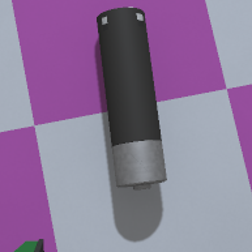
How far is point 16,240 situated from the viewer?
0.171 m

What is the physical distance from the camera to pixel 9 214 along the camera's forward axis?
0.172 meters

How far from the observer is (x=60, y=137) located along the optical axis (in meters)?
0.176

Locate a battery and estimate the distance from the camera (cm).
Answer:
[131,98], 16.5 cm

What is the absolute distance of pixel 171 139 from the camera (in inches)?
7.05

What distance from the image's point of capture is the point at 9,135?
17.5 centimetres
